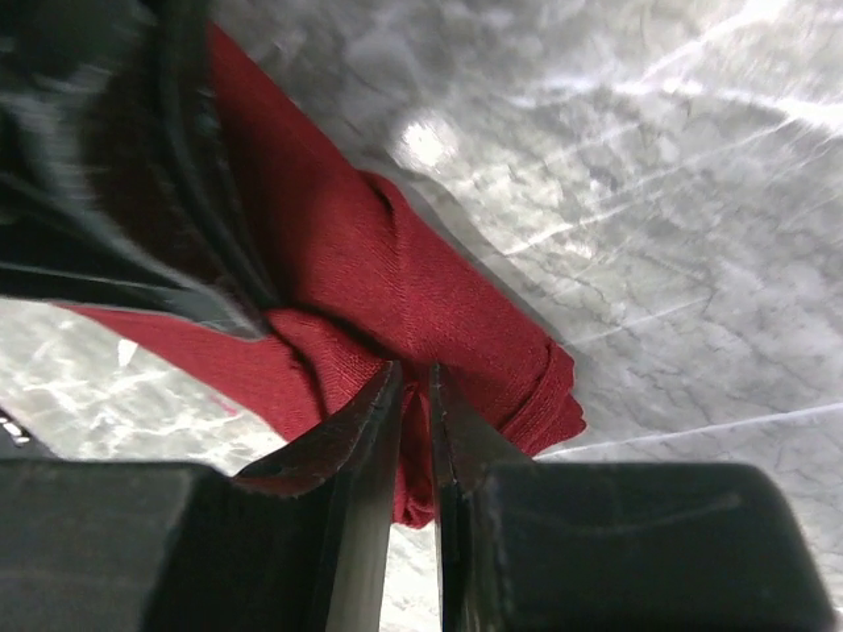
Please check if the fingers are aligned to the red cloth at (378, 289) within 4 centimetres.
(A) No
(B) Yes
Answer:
(B) Yes
